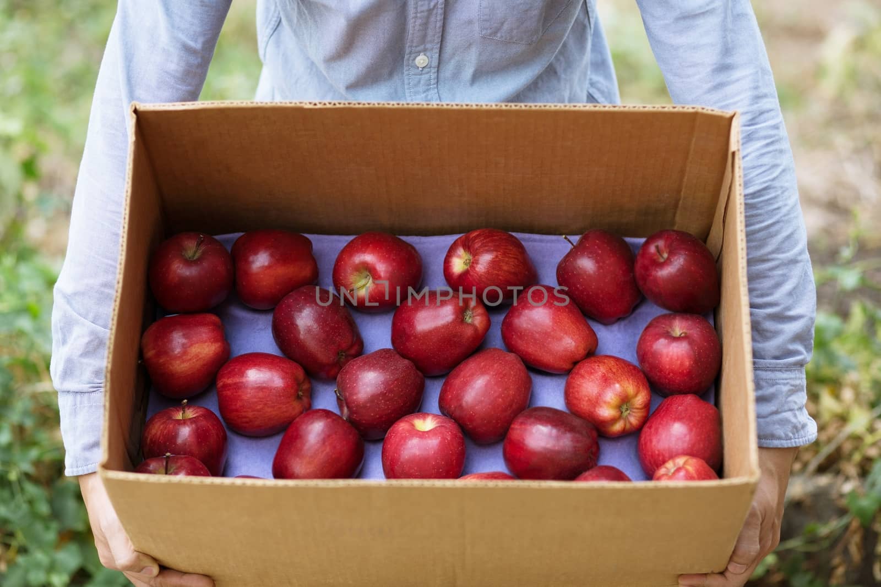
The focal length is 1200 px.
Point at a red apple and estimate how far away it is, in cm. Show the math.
Pixel: (439, 330)
Endpoints: (391, 341), (489, 318)
Size in the image = √((489 − 391)² + (341 − 318)²) = 101 px
Real size ≈ 7.8 cm
Distance = focal length × real size / size in the image = 1200 × 7.8 / 101 = 92.7 cm
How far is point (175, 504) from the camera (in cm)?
75.2
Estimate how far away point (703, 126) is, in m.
0.88
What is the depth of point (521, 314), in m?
0.94
